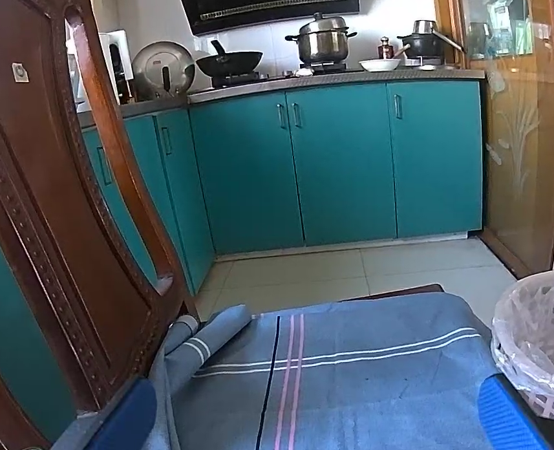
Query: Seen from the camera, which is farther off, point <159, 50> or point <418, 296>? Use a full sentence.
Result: Between point <159, 50> and point <418, 296>, the one lying at greater depth is point <159, 50>.
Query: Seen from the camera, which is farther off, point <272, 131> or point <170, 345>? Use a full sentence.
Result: Between point <272, 131> and point <170, 345>, the one lying at greater depth is point <272, 131>.
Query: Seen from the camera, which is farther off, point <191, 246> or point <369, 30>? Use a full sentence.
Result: Between point <191, 246> and point <369, 30>, the one lying at greater depth is point <369, 30>.
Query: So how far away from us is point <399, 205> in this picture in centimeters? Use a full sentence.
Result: The camera sees point <399, 205> at a depth of 173 centimetres.
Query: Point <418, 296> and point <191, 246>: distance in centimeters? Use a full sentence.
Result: As the crow flies, point <418, 296> to point <191, 246> is 115 centimetres.
